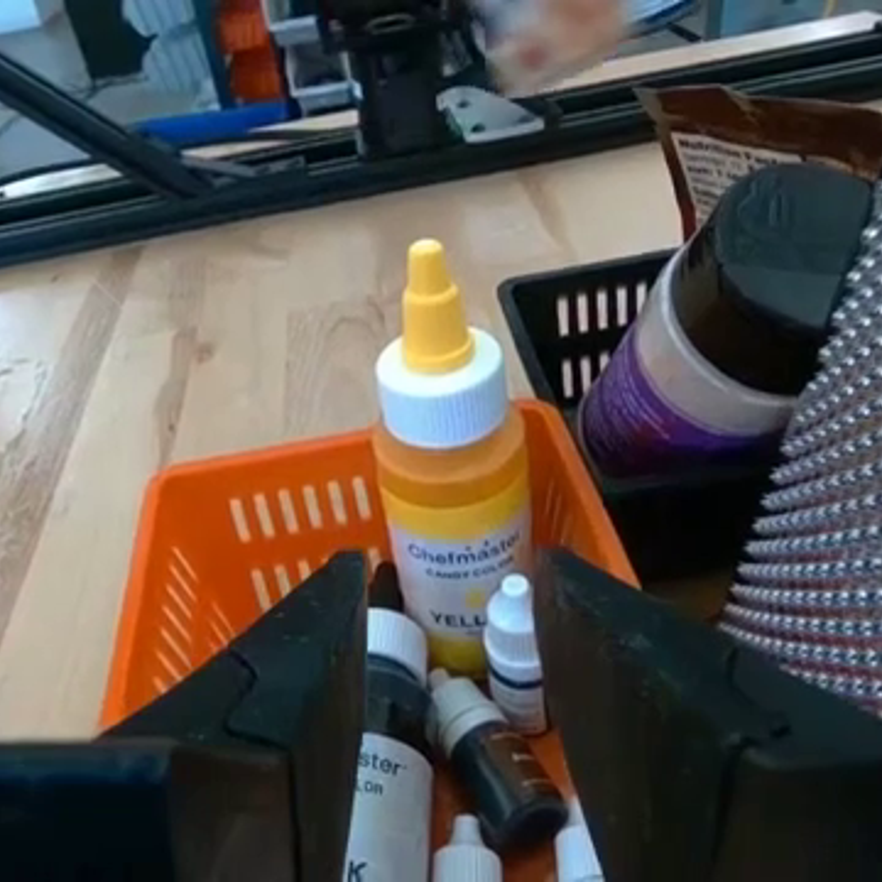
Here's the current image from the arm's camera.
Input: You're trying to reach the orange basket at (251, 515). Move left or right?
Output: Left
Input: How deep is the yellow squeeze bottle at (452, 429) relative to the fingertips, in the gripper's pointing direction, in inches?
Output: 2.3 in
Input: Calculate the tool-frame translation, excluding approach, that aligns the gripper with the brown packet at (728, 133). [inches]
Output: 3.2 in right, 2.4 in up
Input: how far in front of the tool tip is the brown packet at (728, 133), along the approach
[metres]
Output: 0.123 m
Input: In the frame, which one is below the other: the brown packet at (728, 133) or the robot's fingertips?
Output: The robot's fingertips
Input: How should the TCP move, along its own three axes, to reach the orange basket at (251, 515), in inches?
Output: 1.8 in left, 1.6 in down, 4.3 in forward
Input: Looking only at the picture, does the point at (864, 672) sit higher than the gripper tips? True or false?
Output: False
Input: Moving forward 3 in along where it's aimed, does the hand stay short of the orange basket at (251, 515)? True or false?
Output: True
